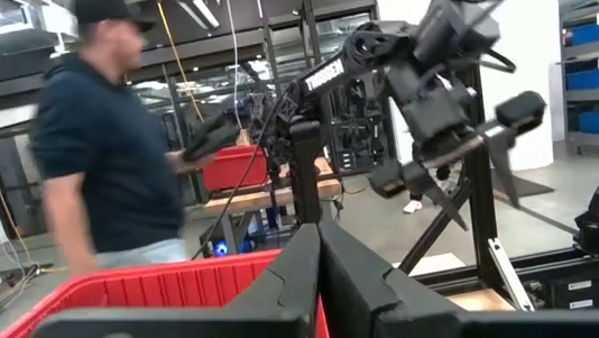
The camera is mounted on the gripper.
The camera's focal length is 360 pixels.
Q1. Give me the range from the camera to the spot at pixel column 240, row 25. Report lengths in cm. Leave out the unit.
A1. 472.6

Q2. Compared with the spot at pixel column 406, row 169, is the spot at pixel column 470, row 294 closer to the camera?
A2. Nope.

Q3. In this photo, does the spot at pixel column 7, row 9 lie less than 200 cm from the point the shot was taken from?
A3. Nope.

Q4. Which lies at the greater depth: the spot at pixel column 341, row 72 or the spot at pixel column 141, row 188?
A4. spot at pixel column 141, row 188

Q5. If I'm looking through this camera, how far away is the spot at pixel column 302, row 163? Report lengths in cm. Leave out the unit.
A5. 68.6

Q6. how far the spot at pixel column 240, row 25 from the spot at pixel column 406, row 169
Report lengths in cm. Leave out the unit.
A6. 478.0

